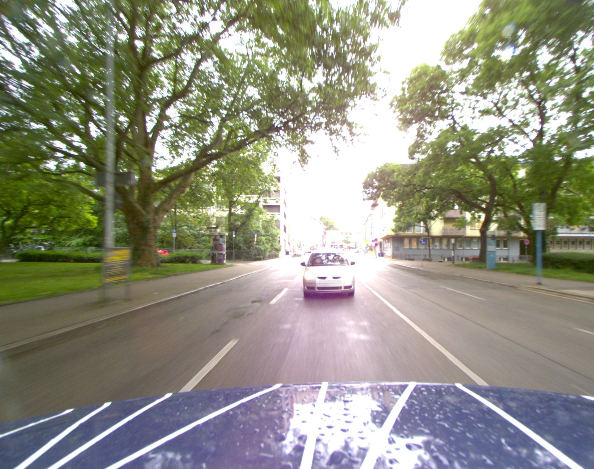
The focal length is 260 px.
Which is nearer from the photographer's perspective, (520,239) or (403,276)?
(403,276)

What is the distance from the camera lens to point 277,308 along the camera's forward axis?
7409 millimetres

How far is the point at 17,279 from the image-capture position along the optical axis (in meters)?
12.2

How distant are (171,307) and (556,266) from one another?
20.7 metres

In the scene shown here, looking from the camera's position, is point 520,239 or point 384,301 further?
point 520,239

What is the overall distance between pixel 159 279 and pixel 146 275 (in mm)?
1127

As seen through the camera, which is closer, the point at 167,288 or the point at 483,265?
the point at 167,288

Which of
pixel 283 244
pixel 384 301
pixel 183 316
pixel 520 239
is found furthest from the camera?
pixel 283 244

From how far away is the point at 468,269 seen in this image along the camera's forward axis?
60.9ft

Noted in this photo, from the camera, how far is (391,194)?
89.0ft

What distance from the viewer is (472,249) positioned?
39943 mm

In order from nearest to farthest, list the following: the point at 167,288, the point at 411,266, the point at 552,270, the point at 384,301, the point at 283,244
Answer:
1. the point at 384,301
2. the point at 167,288
3. the point at 552,270
4. the point at 411,266
5. the point at 283,244

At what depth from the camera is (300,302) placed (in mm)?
8294

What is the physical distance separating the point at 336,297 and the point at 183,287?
6677mm

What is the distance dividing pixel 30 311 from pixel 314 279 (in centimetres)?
722

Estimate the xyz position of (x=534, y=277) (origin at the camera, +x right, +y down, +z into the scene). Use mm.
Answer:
(13085, 2319, 12805)

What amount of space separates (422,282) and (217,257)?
16.3 m

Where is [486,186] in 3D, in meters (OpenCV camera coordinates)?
(18.74, -4.71, 24.03)

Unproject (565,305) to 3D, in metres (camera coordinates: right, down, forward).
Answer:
(8.49, 2.21, 7.16)

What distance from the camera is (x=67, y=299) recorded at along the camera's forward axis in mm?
8628

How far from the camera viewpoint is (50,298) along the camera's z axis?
8474mm

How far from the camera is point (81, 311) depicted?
23.6 feet

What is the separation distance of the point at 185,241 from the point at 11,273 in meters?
23.0
